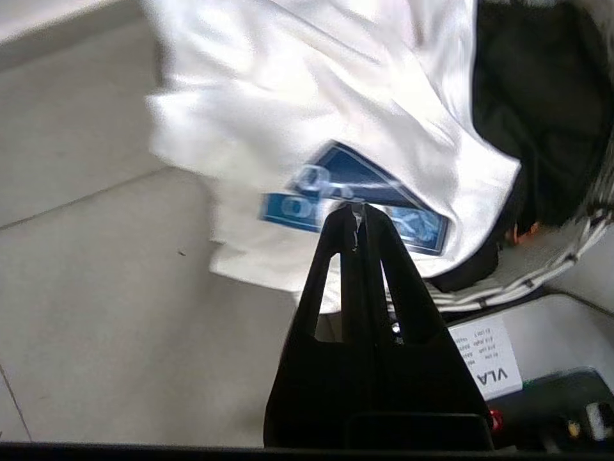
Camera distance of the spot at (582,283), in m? ~0.707 metres.
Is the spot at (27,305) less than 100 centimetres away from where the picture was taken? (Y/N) Y.
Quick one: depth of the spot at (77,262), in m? ~0.739 metres.
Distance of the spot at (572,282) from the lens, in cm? ~70.1 centimetres.
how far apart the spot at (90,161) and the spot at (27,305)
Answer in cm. ~27.9 centimetres.
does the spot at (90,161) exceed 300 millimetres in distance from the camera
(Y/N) Y.
